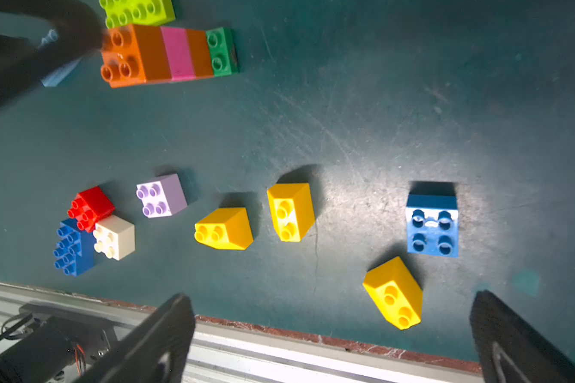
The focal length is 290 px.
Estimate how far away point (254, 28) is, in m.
0.217
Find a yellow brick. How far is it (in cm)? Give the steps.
Pixel: (392, 287)
Edges: (378, 307), (416, 282)
Size in pixels = √((416 - 378)² + (307 - 282)²) = 45 px
Physical size ≈ 3.3 cm
Distance from the camera = focal length × physical size / size in pixels = 290 × 3.3 / 45 = 21.3 cm
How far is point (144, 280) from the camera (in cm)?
33.6
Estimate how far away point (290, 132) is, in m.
0.226
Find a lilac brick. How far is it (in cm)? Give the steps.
Pixel: (160, 194)
Edges: (142, 204), (182, 191)
Size in pixels = √((182 - 142)² + (204 - 191)²) = 42 px
Physical size ≈ 3.9 cm
Distance from the camera = focal length × physical size / size in pixels = 290 × 3.9 / 42 = 26.9 cm
